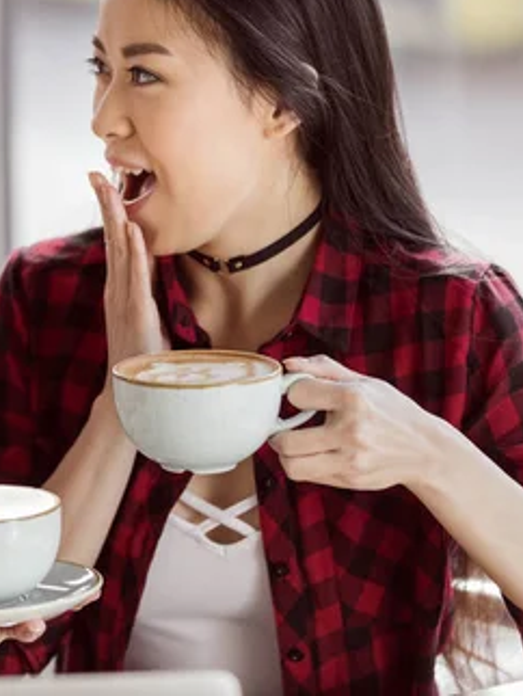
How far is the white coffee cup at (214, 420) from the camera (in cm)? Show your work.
Edges: (117, 412), (316, 412)
Physical span ≈ 12.5 cm
Apparent span = 316 - 117 = 199 px
Focal length ≈ 3230 px
Distance = focal length · physical span / apparent span = 3230 · 12.5 / 199 = 202.9 cm
